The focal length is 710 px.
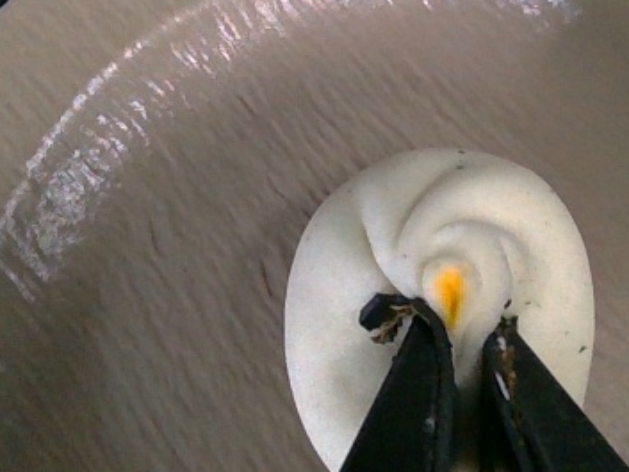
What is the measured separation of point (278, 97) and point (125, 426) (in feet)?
0.25

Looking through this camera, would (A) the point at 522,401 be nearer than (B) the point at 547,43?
Yes

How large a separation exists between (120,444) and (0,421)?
2.4cm

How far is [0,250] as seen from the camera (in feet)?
0.52

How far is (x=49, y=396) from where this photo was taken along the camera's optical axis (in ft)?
0.51

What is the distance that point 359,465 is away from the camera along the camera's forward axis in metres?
0.07

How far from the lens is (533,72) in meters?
0.14

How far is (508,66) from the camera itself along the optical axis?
0.15 m

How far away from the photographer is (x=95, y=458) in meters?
0.15

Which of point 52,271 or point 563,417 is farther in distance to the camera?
point 52,271

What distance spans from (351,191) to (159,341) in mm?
68

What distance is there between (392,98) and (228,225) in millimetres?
46

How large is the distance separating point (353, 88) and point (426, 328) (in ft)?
0.27

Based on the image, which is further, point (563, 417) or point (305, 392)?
point (305, 392)

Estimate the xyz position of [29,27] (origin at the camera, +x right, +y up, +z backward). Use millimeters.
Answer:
(-63, 47, -162)

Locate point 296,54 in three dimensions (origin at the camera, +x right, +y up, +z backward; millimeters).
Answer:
(-4, 42, -162)

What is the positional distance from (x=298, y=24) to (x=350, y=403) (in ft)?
0.31

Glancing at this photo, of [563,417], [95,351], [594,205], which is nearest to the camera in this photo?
[563,417]

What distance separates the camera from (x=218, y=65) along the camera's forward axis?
16.5 cm

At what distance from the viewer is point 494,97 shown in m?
0.15

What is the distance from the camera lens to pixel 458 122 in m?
0.15

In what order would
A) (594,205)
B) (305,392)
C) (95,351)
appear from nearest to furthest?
(305,392), (594,205), (95,351)

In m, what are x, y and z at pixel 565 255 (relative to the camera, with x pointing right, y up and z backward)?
(0.037, -0.003, -0.102)
